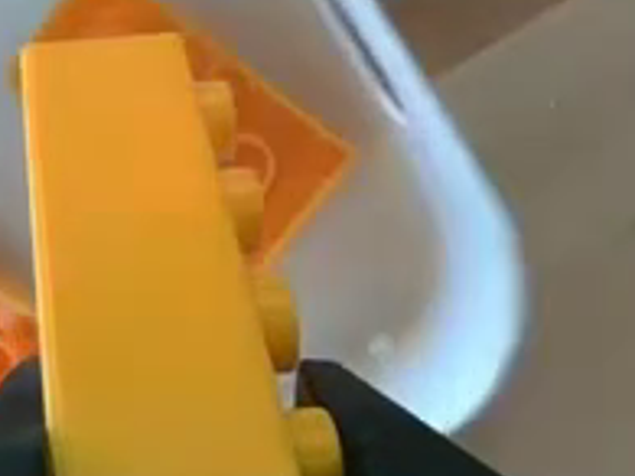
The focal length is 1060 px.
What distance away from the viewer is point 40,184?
10.5 cm

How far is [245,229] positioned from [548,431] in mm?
132

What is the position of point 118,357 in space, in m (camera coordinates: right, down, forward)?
(-0.017, 0.010, 0.090)

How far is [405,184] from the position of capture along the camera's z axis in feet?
0.739

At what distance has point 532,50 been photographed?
0.224m

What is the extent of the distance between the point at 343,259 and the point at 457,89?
0.135 ft

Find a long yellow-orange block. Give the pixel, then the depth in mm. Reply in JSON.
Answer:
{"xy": [131, 226], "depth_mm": 102}

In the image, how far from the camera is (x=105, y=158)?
0.109 m

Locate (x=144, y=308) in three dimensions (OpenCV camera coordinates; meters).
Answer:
(-0.016, 0.006, 0.095)

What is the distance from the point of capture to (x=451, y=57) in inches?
8.87

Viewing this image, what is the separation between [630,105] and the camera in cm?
22.4

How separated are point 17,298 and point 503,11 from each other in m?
0.113

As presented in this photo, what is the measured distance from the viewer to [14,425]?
0.085 metres

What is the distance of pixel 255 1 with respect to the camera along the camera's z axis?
22.5cm
